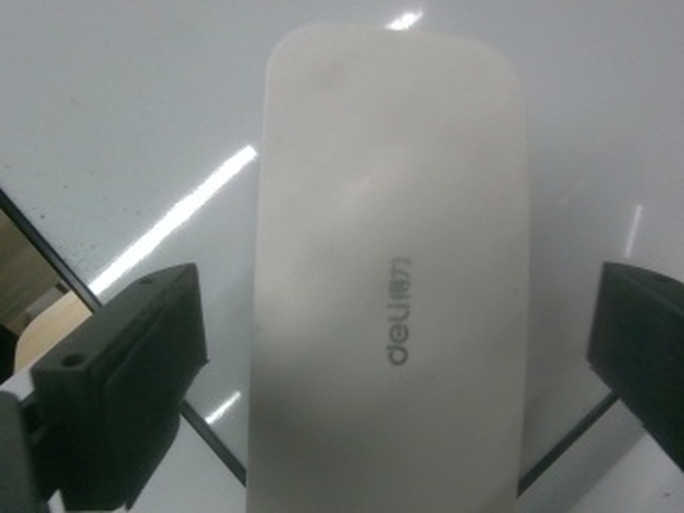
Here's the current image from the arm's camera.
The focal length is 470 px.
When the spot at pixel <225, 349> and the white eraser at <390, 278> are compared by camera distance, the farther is the spot at pixel <225, 349>.
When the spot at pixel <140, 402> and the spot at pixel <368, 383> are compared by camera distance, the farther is the spot at pixel <368, 383>.
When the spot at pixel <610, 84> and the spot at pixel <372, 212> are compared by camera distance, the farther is the spot at pixel <610, 84>.
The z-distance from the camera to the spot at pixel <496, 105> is 0.100 m.
